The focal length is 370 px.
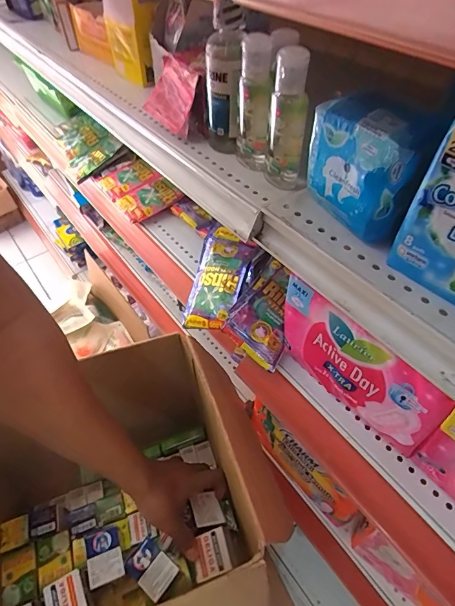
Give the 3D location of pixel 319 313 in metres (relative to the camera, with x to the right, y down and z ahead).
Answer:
(0.086, 0.009, 0.341)

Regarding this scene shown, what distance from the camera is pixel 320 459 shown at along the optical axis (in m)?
0.380

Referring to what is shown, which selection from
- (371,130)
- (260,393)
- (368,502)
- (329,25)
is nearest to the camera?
(329,25)

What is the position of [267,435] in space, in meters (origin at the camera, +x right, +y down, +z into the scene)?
(0.062, 0.209, 0.576)

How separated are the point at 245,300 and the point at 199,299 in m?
0.066

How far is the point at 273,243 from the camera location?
29.8 cm

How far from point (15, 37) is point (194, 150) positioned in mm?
562

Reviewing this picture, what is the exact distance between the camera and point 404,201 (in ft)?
0.829

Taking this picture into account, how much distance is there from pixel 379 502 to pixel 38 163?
133.6 cm

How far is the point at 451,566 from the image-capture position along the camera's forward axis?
30.6 cm

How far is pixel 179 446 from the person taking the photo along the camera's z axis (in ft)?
1.964

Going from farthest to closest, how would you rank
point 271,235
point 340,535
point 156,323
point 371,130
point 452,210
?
point 156,323
point 340,535
point 271,235
point 371,130
point 452,210

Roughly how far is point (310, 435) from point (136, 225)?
400 mm

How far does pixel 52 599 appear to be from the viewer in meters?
0.406

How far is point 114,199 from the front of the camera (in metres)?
0.606

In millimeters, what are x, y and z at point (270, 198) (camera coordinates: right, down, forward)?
(37, -91, 317)

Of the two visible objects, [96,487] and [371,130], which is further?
[96,487]

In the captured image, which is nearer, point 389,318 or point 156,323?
point 389,318

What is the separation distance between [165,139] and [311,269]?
23.4cm

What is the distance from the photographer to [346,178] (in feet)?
0.820

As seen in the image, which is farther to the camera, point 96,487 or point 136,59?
point 96,487

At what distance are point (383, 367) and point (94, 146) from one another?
25.48 inches

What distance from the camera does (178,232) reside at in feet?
1.824
